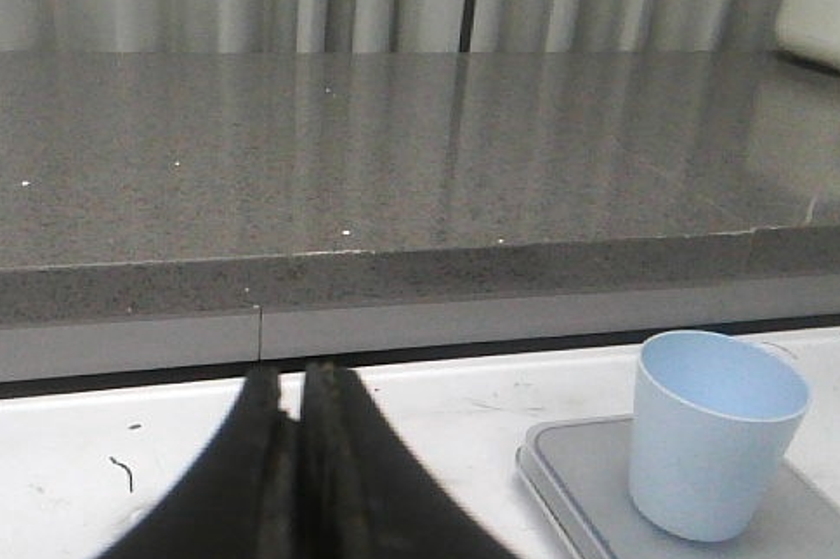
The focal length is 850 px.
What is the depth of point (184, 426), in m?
0.55
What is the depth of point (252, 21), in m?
1.15
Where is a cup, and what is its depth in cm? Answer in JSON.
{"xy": [712, 417], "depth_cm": 38.1}
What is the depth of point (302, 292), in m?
0.59
